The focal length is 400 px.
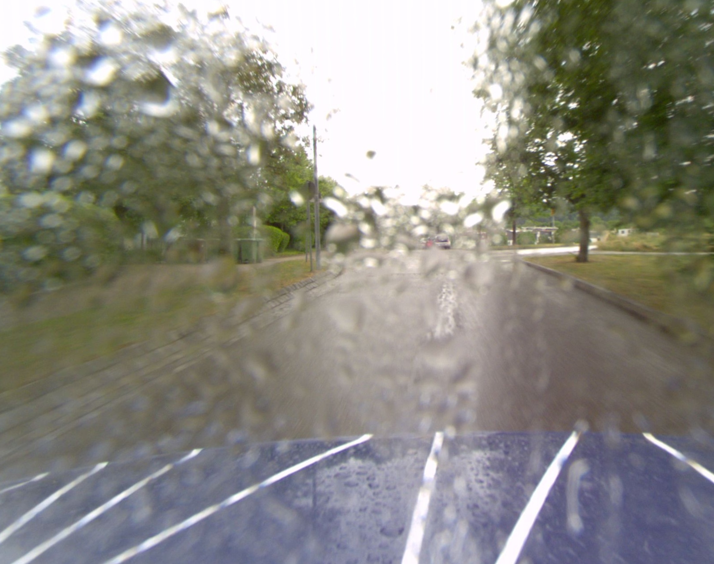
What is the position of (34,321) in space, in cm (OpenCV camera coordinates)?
(-546, 59, 866)

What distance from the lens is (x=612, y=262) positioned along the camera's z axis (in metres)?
13.2

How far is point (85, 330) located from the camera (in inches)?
265

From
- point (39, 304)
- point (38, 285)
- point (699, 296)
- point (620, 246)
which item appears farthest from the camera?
point (620, 246)

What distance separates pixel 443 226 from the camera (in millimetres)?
51727

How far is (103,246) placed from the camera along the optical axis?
13.1m

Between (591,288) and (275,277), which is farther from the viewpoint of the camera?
(275,277)

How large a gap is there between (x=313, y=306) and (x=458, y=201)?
137 feet

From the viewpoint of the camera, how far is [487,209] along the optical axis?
28857 mm

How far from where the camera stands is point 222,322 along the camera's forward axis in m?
7.43

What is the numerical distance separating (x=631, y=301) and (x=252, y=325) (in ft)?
22.7

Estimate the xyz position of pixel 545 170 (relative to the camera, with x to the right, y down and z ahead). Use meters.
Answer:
(7.96, -4.61, 15.34)

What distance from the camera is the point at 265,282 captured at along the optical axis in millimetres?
11412

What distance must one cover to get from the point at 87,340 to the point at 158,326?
823 millimetres

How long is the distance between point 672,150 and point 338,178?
56.6 m

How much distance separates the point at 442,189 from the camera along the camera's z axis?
5734cm

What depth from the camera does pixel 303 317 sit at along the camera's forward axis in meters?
8.12

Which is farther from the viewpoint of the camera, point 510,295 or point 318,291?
point 318,291

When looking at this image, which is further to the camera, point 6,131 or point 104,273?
point 6,131

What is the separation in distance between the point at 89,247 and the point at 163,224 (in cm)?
2246

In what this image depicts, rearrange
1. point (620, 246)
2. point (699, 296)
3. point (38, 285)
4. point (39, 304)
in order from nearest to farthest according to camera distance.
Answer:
point (699, 296) → point (39, 304) → point (38, 285) → point (620, 246)

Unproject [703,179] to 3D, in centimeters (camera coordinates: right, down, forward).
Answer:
(510, -146, 491)

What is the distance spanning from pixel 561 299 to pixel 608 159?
10.3 feet
